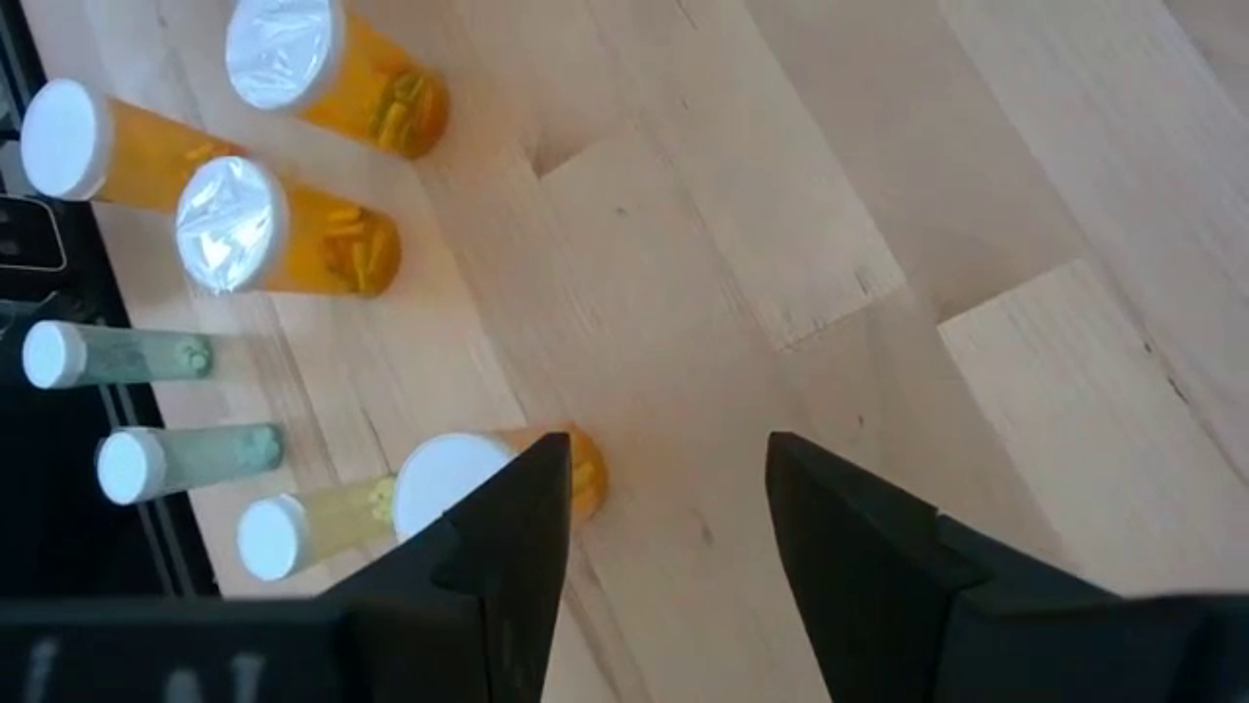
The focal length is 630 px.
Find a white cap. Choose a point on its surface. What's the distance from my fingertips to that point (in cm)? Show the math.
Where the fingertips would meet: pixel (684, 461), depth ≈ 10.9 cm
White cap: pixel (67, 124), depth ≈ 23.5 cm
Forward = object depth - fingertip depth = 23.5 - 10.9 = 12.6 cm
Right of the fingertips ≈ -21.9 cm
Down from the fingertips ≈ -10.5 cm
Total distance = sqrt(forward^2 + right^2 + down^2) = sqrt(12.6^2 + (-21.9)^2 + (-10.5)^2) = 27.4 cm
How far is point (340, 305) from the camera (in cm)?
27.3
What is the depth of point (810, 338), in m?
0.206
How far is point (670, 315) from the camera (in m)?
0.223
